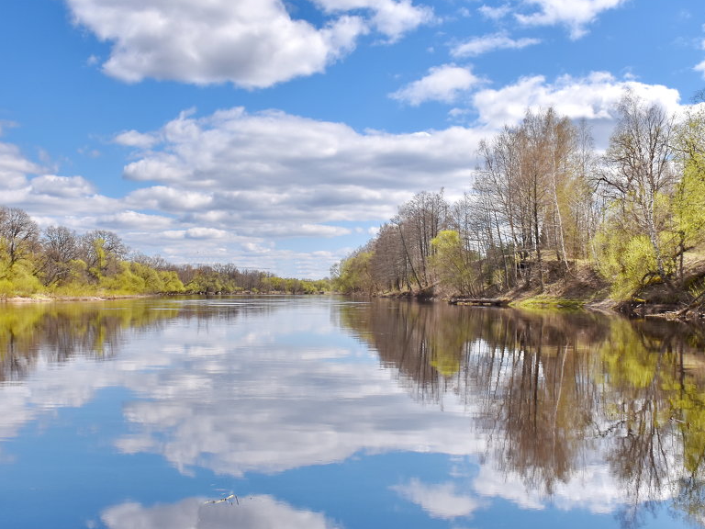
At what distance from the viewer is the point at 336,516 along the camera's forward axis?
5161mm

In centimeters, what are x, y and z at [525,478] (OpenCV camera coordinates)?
(180, 224, 634)

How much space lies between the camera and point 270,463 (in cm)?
661

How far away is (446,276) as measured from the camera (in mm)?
68548

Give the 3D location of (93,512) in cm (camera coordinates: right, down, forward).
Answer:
(-227, 217, 506)

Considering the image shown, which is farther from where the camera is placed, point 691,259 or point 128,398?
point 691,259

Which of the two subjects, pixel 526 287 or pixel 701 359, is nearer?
pixel 701 359

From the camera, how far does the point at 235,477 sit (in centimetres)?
612

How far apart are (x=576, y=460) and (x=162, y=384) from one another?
25.4ft

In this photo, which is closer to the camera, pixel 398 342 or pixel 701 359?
pixel 701 359

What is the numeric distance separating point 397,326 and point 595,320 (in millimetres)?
10248

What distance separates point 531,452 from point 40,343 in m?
16.9

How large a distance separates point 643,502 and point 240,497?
380cm

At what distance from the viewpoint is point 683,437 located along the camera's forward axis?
7781 mm

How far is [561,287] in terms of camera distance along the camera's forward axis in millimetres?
48813

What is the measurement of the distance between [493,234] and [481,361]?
4714cm

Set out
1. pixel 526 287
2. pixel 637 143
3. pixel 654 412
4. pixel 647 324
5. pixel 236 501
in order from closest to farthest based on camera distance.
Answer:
pixel 236 501, pixel 654 412, pixel 647 324, pixel 637 143, pixel 526 287

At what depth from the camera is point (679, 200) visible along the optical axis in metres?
28.7

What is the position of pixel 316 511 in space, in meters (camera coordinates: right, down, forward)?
(-0.33, 2.19, 5.25)

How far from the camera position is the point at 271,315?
40.2m

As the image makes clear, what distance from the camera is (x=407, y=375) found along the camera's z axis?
43.9ft

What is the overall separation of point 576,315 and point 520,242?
23.4 meters

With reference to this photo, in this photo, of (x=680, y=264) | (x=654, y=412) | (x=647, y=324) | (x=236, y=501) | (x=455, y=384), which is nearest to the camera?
(x=236, y=501)
